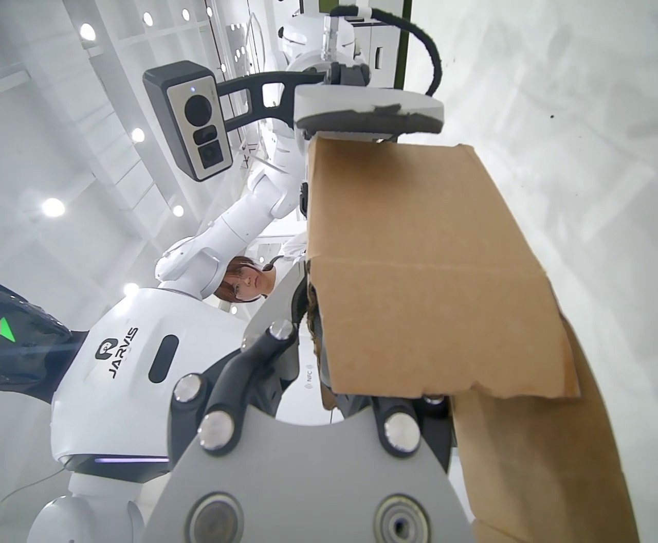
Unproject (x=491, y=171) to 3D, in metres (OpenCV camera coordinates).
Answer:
(0.186, -0.099, 0.263)

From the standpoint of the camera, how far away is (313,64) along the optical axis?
0.195m

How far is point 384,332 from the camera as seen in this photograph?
0.063 m

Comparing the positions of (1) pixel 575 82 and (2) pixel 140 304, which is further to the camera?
(2) pixel 140 304

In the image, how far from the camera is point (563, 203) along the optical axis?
0.590ft

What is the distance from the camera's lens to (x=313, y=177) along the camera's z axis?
0.099 m

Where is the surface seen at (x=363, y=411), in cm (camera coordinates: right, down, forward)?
(1.0, 3.8, 6.0)

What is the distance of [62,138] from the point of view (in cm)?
305.8

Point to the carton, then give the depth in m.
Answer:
[426,267], 0.073 m

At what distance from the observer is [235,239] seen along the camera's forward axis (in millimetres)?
543

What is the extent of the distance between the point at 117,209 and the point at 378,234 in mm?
5173

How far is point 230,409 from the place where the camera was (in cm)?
6.0

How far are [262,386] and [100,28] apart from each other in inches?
212.90

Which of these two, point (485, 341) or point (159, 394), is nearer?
point (485, 341)

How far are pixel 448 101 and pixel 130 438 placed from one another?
62.5 cm

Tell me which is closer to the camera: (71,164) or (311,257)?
(311,257)

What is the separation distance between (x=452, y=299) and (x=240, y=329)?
16.77 inches

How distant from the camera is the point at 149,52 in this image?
3718mm
